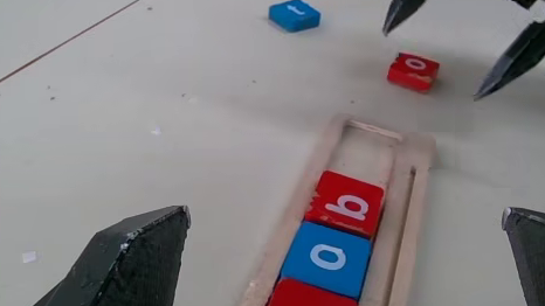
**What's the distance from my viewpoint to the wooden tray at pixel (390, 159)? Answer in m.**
0.245 m

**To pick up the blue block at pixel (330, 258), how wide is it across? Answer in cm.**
3.1 cm

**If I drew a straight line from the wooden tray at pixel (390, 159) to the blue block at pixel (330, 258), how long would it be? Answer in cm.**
8.2 cm

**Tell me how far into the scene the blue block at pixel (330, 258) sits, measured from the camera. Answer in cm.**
18.6 cm

